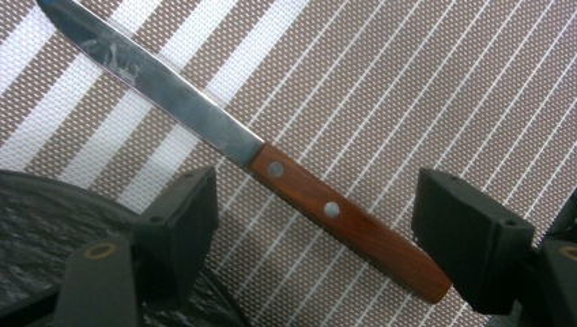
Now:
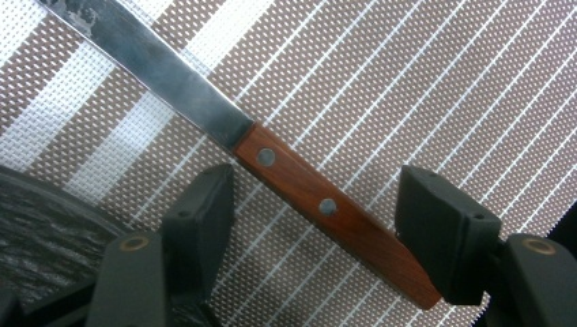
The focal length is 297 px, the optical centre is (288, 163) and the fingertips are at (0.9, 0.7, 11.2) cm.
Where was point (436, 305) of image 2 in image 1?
[444, 300]
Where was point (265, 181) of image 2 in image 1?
[276, 191]
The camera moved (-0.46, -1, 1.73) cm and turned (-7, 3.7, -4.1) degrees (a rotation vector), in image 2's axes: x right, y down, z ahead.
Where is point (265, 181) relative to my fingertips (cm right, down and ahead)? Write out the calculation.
Same point in image 1: (276, 191)
Lens distortion: small
With the camera's turn undone = (276, 191) rotated by (7, -3.7, 4.1) degrees = (256, 153)
Shift in y = 153 - 181 = -28 px
Pixels from centre = 153 - 163 = -10 px
Depth = (focal length * move down - pixels from centre * move ahead) / shift = (297 * (-1) - (-10) * 1.73) / (-28) = (-297 - (-17.3)) / (-28) = -279.7 / (-28) = 10.0 cm
Right of the camera = (x - centre x) * depth / focal length = (265 - 288) * 10.0 / 297 = -0.8 cm
Down from the camera = (y - centre y) * depth / focal length = (181 - 163) * 10.0 / 297 = 0.6 cm
Offset = (right, down, depth) - fingertips = (-0.8, 0.6, 10.0) - (0.9, 0.7, 11.2) = (-1.7, -0.1, -1.2) cm
Between the fingers? yes
